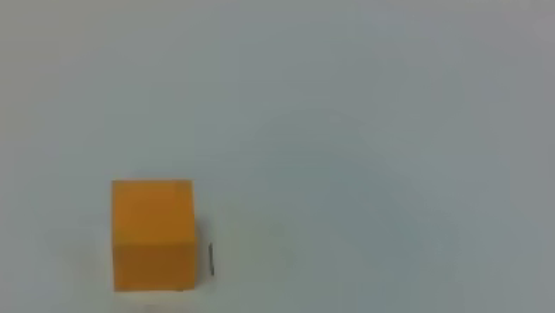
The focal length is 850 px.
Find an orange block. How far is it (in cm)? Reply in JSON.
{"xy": [152, 216], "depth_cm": 40.0}
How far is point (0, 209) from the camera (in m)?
0.444
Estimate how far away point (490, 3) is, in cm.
59.9
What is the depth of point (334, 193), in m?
0.473
